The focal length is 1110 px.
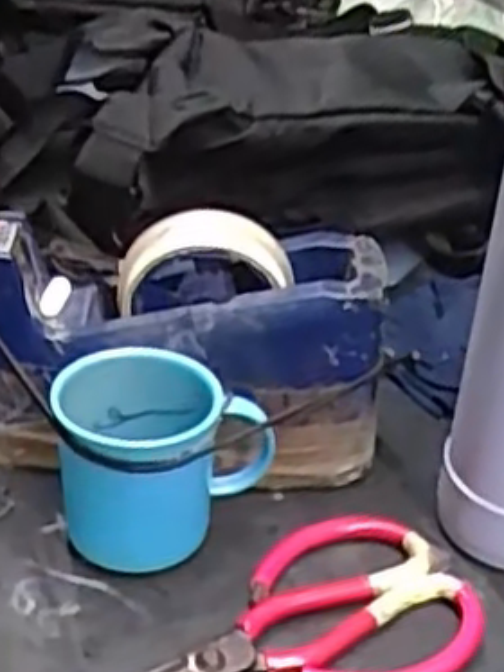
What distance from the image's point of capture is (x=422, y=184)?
72.1cm

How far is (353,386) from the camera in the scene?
53.0cm

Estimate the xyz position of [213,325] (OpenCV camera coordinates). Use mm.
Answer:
(-18, -5, 520)

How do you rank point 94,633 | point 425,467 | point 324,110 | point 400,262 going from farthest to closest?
point 400,262
point 324,110
point 425,467
point 94,633

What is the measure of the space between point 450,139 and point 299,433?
0.836ft

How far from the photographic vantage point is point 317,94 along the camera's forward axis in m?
0.662

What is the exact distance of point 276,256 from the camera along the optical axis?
0.535 meters

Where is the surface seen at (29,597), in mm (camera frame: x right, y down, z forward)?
(-101, 119, 498)

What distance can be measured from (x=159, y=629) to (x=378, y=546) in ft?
0.365

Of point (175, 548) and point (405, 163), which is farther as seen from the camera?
point (405, 163)

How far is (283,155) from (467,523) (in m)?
0.249

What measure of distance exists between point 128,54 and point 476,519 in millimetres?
421

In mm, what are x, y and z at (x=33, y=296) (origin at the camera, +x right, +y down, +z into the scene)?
(-110, -20, 550)

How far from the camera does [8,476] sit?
568mm

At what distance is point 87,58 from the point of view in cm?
77.9

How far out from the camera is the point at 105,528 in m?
0.524

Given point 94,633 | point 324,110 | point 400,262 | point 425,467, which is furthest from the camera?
point 400,262

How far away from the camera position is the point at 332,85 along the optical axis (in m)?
0.678

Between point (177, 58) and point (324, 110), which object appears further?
point (177, 58)

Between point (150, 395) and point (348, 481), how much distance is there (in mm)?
115

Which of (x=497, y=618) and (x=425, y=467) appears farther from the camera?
(x=425, y=467)

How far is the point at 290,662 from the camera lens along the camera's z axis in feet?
1.550

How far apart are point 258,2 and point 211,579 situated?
0.599 metres
